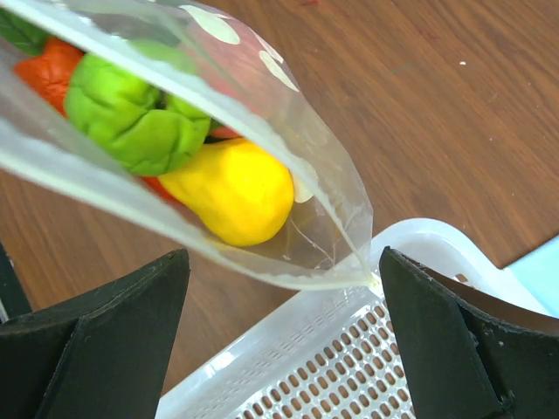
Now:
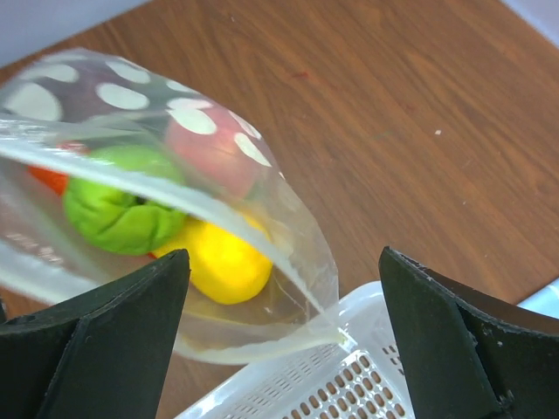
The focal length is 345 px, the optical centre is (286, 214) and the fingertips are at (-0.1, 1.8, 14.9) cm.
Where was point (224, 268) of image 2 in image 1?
[242, 205]
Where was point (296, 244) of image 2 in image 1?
[335, 178]
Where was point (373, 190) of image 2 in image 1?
[393, 129]
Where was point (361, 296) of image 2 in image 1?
[394, 235]
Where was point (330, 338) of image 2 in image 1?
[360, 280]
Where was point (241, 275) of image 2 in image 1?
[260, 214]
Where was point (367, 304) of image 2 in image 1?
[403, 241]
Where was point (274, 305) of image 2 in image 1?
[290, 250]
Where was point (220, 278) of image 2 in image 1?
[236, 217]
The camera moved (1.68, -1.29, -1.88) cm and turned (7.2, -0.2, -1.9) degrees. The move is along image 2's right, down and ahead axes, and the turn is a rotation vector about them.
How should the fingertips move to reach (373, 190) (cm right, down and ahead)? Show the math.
In image 1: (393, 129)
Lens distortion: small
Without the rotation = (393, 129) rotated by (-7.2, 0.2, 1.9) degrees = (394, 177)
Parallax in x = 394 - 373 = 21 px
Pixels from centre = 394 - 286 = 108 px
Depth = (focal length * move right - pixels from centre * move ahead) / parallax = (345 * 1.68 - 108 * (-1.88)) / 21 = (579.6 - (-203.04)) / 21 = 782.64 / 21 = 37.3 cm
Right of the camera = (x - centre x) * depth / focal length = (373 - 286) * 37.3 / 345 = 9.4 cm
Down from the camera = (y - centre y) * depth / focal length = (190 - 214) * 37.3 / 345 = -2.6 cm
Offset = (right, down, depth) - fingertips = (9.4, -2.6, 37.3) - (-0.1, 1.8, 14.9) = (9.5, -4.4, 22.4) cm
Between the fingers? no
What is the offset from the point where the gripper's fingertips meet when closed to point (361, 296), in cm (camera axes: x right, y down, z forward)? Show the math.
In image 1: (394, 235)
Lens distortion: small
Without the rotation = (394, 235) rotated by (-7.2, 0.2, 1.9) degrees = (396, 283)
Parallax in x = 396 - 361 = 35 px
Pixels from centre = 396 - 286 = 110 px
Depth = (focal length * move right - pixels from centre * move ahead) / parallax = (345 * 1.68 - 110 * (-1.88)) / 35 = (579.6 - (-206.8)) / 35 = 786.4 / 35 = 22.5 cm
Right of the camera = (x - centre x) * depth / focal length = (361 - 286) * 22.5 / 345 = 4.9 cm
Down from the camera = (y - centre y) * depth / focal length = (296 - 214) * 22.5 / 345 = 5.3 cm
Offset = (right, down, depth) - fingertips = (4.9, 5.3, 22.5) - (-0.1, 1.8, 14.9) = (5.0, 3.5, 7.6) cm
Between the fingers? no
